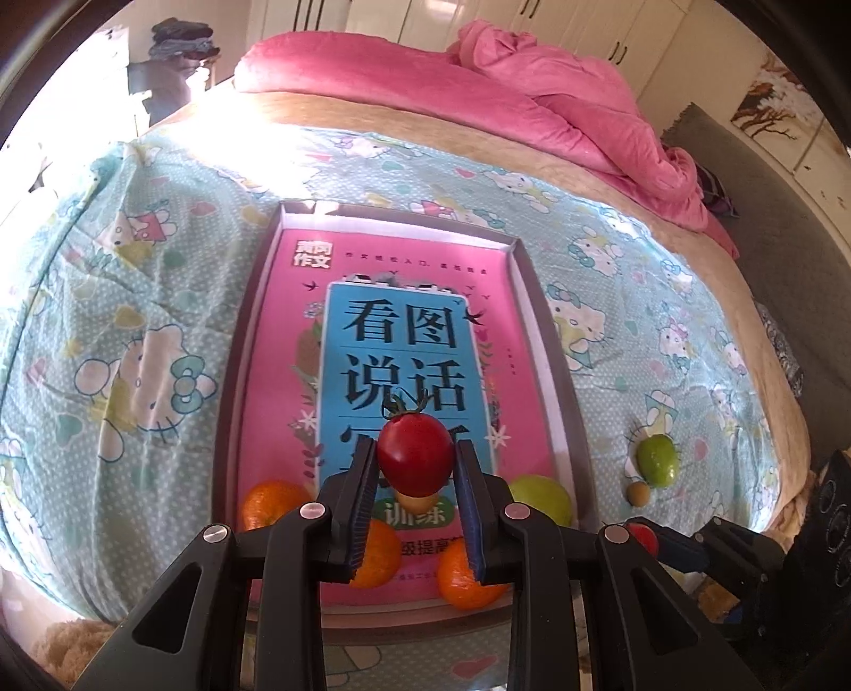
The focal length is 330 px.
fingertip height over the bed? ~6.8 cm
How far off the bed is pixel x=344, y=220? ~1.7 cm
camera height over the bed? ~19.4 cm
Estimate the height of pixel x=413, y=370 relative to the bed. ~0.0 cm
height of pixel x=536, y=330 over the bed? ~1.6 cm
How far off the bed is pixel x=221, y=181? ~1.8 cm
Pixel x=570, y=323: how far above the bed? ~0.0 cm
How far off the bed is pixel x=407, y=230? ~1.5 cm
